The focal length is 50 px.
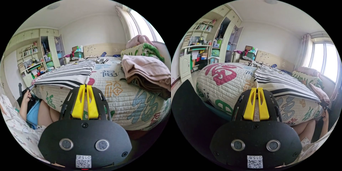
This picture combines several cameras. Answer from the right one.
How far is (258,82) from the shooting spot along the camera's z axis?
26.3 centimetres

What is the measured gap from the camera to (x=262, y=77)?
0.31 metres
